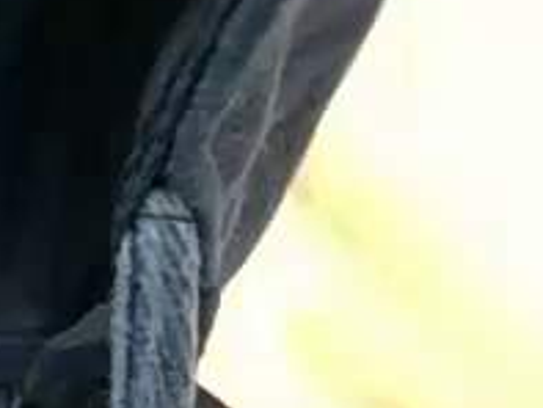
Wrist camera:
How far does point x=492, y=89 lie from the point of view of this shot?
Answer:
42 cm.
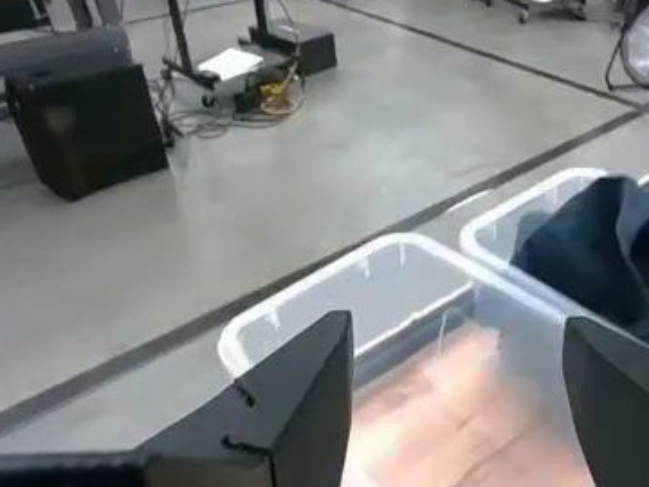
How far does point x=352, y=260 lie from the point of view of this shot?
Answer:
46 cm.
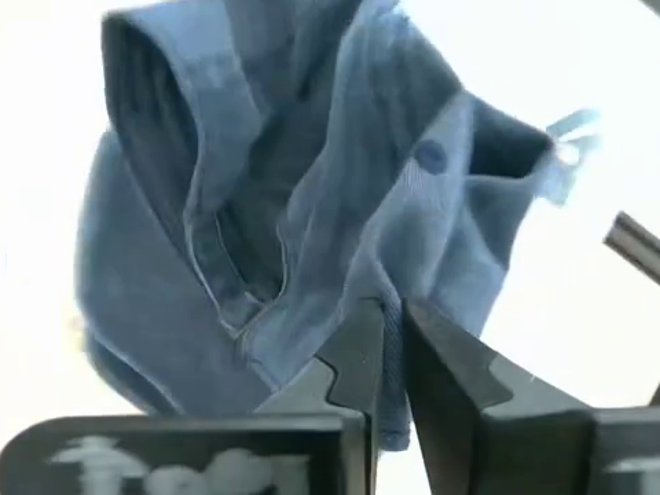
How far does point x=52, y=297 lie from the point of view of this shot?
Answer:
26 cm.
